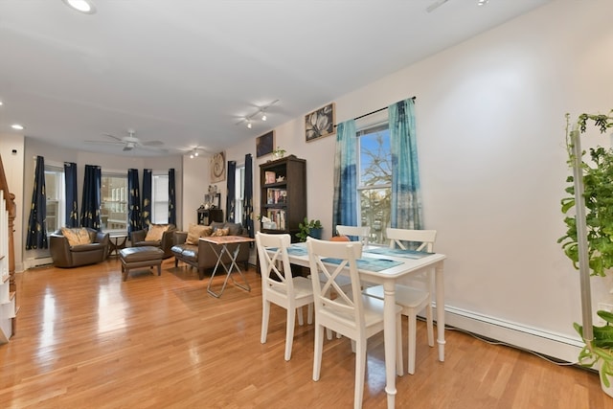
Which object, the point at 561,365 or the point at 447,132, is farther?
the point at 447,132

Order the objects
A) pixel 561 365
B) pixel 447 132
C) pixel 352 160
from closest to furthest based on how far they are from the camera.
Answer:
pixel 561 365 → pixel 447 132 → pixel 352 160

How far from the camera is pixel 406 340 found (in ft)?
7.29

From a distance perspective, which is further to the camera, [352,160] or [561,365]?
[352,160]

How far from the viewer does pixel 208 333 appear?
7.80ft

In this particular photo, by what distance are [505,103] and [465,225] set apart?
3.62 feet

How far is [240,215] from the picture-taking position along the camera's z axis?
5.75m

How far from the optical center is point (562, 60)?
6.35 feet

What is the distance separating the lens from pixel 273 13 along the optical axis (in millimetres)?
2014

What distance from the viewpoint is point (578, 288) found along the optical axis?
1.87m

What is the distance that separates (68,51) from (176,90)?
3.38 ft

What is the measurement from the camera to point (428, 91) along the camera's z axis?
2656 millimetres

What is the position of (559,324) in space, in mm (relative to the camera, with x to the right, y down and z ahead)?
(1923, 909, 1934)

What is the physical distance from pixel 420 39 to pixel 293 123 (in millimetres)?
2316

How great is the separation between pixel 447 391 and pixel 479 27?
2.86m

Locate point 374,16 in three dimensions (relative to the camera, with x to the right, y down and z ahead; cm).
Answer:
(55, -153, 207)

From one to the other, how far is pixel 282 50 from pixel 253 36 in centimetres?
32

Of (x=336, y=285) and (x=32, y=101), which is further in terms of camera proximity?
(x=32, y=101)

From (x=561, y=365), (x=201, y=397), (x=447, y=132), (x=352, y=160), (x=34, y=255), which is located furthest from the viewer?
(x=34, y=255)

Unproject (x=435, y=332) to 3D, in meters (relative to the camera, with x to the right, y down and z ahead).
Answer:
(1.22, 1.22, 2.42)

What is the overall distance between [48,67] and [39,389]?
9.75 ft

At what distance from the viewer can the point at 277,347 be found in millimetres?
2135

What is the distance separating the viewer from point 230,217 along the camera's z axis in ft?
19.0
